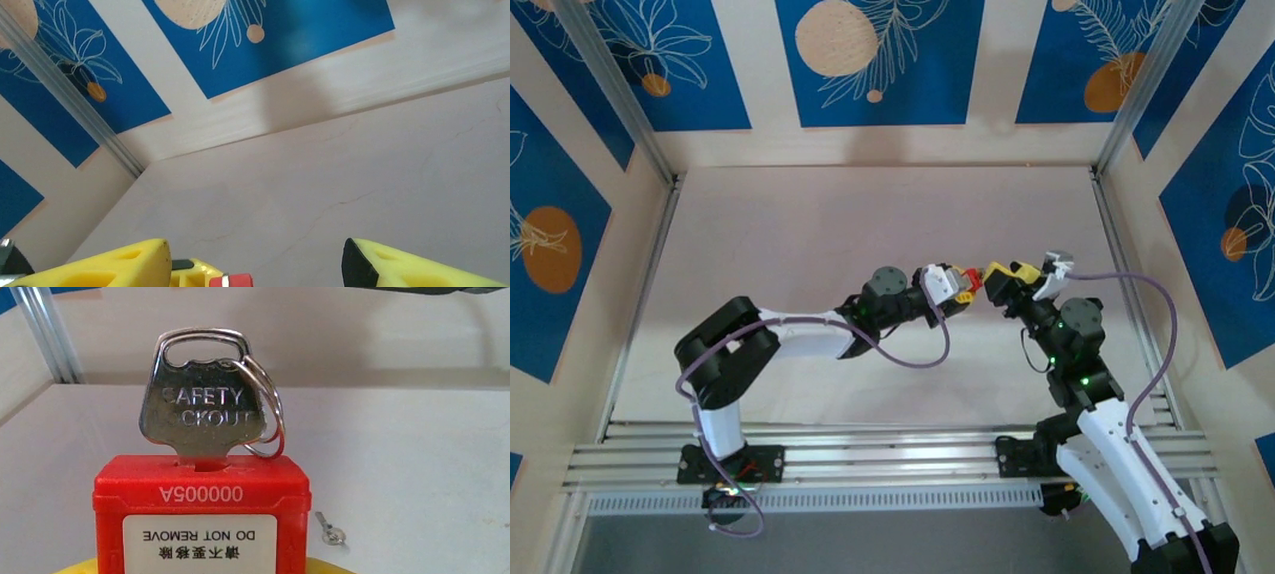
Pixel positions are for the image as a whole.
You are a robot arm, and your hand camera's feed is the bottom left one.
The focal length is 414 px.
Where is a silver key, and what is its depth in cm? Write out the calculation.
Location: (201, 404)
Edges: (142, 404), (271, 382)
Apparent span = √((271 − 142)² + (404 − 382)²) = 131 px
Physical span ≈ 2.6 cm
Distance from the camera = focal length × physical span / apparent span = 414 × 2.6 / 131 = 8.2 cm
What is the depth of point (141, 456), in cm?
8.7
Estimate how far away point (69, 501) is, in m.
0.419
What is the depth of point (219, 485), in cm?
7.1
